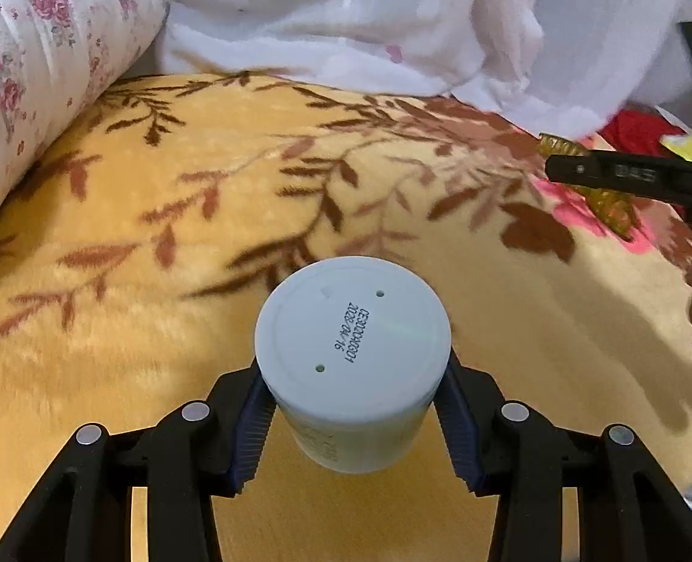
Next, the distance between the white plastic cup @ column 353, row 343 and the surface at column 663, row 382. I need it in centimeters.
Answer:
Best guess: 23.9 cm.
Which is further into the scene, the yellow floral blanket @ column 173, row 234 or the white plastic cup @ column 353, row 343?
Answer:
That's the yellow floral blanket.
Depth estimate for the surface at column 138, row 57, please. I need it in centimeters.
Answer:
I'd estimate 45.6 cm.
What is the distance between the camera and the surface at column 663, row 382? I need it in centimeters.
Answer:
I'd estimate 18.1 cm.
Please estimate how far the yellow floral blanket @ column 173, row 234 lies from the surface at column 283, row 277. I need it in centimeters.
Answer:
The distance is about 9.2 cm.
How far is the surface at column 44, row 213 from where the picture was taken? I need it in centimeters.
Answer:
Close to 24.5 cm.
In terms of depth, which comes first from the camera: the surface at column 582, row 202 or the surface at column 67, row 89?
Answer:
Closer: the surface at column 67, row 89
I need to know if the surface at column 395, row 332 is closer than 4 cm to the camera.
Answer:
No.
